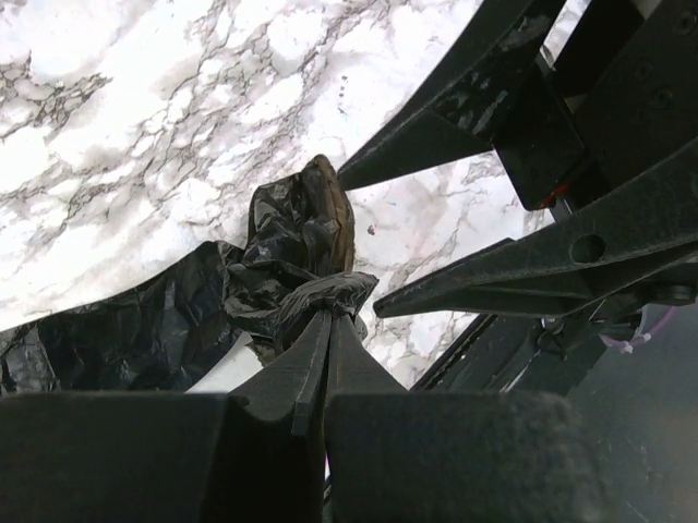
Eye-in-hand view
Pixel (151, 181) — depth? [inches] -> 13.8 inches.
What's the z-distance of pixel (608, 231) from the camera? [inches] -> 4.5 inches.
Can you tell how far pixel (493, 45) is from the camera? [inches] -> 5.5 inches.
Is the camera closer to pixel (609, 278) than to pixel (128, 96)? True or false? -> True.
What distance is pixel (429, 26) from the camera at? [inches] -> 18.4 inches.
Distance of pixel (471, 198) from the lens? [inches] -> 18.1 inches.
